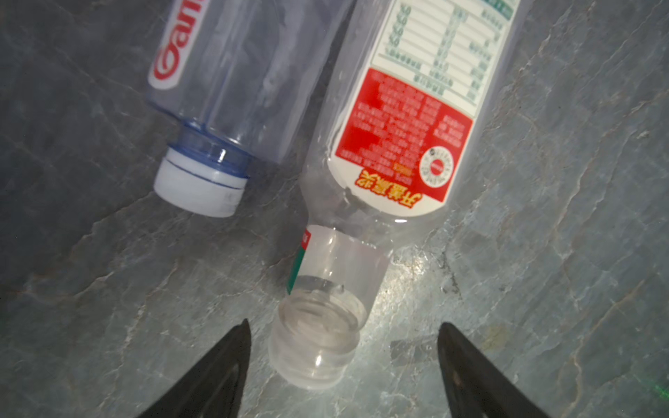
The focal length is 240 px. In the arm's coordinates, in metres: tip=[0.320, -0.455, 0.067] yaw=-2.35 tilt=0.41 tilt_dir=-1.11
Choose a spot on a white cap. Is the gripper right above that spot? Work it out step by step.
White cap: pixel (201, 184)
Going straight down, the gripper lands at: (324, 287)
Offset right in the image ≈ -0.051 m
Offset up in the image ≈ 0.059 m
Image right, in the arm's axes = (cos(yaw), sin(yaw)) = (cos(-2.35), sin(-2.35)) = (-0.703, -0.711)
Image up, in the arm's axes = (-sin(yaw), cos(yaw)) = (0.711, -0.703)
Move = offset right × image right + offset up × image up = -0.051 × (-0.703, -0.711) + 0.059 × (0.711, -0.703) = (0.078, -0.005) m
Goal = tip + move = (0.320, -0.455) + (0.078, -0.005) = (0.398, -0.460) m
Length of the move = √(0.078² + (-0.005)²) = 0.078 m
Lined up (within 0.02 m)? 0.078 ≥ 0.02, so no
